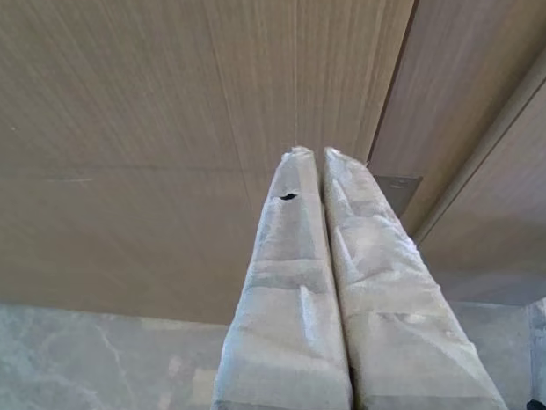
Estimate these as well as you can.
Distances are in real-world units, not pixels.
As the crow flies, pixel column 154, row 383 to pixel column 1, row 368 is 18.8 cm.
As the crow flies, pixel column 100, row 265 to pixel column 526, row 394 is 49.0 cm.
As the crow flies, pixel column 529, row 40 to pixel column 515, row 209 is 18.7 cm.
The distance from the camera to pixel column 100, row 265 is 53.3 cm.
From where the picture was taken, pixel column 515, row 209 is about 39.8 cm away.
